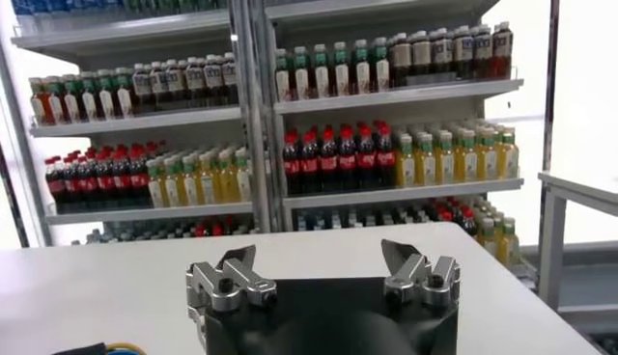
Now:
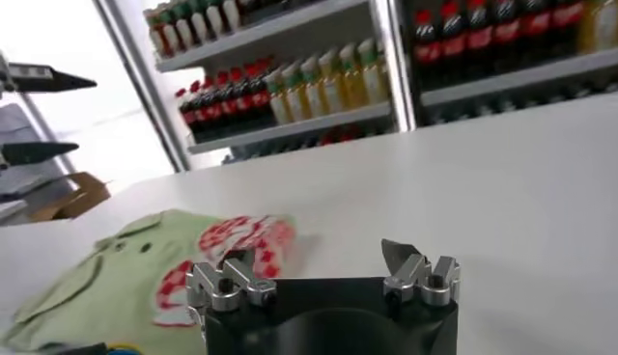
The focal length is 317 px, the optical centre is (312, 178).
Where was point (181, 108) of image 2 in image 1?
[48, 175]
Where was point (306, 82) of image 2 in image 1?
[186, 172]
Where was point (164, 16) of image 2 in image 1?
[52, 87]
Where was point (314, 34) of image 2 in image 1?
[206, 130]
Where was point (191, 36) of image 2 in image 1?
[78, 111]
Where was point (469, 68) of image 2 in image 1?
[322, 183]
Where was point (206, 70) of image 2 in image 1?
[92, 142]
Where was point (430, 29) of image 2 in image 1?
[293, 149]
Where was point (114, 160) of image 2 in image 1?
out of view
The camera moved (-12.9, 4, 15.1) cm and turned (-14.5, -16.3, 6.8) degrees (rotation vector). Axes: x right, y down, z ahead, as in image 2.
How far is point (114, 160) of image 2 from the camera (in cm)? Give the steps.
Same point in image 1: out of view, so can't triangulate
Estimated depth ≈ 246.4 cm
